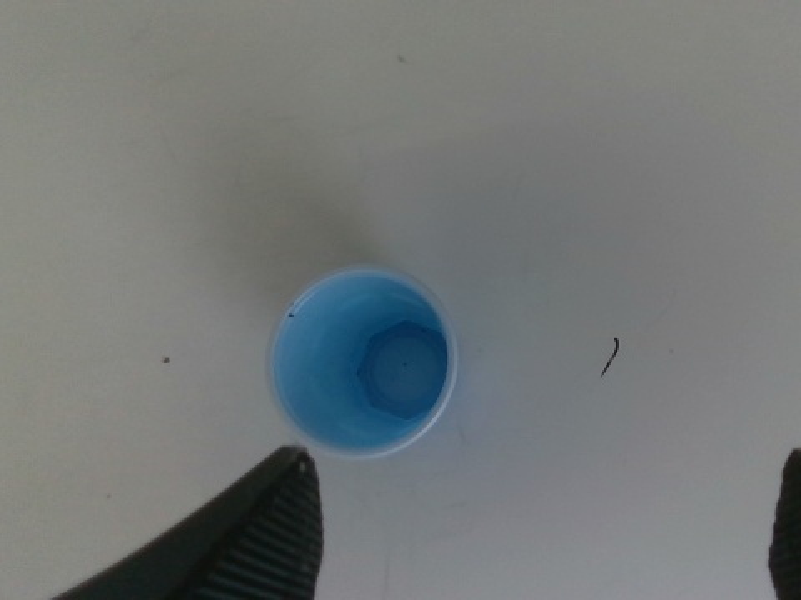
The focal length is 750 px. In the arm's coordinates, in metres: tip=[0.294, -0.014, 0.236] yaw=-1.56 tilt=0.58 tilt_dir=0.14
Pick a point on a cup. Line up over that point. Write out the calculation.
Cup: pixel (364, 359)
Spot straight below the gripper: (564, 487)
Offset right in the image ≈ -0.091 m
Offset up in the image ≈ 0.058 m
Image right, in the arm's axes = (cos(yaw), sin(yaw)) = (cos(-1.56), sin(-1.56)) = (0.011, -1.000)
Image up, in the arm's axes = (-sin(yaw), cos(yaw)) = (1.000, 0.011)
Move = offset right * image right + offset up * image up = -0.091 * (0.011, -1.000) + 0.058 * (1.000, 0.011) = (0.057, 0.092) m
Goal = tip + move = (0.294, -0.014) + (0.057, 0.092) = (0.351, 0.078) m
Length of the move = sqrt(0.057^2 + 0.092^2) = 0.108 m
Already lined up (within 0.02 m)? 0.108 >= 0.02, so no
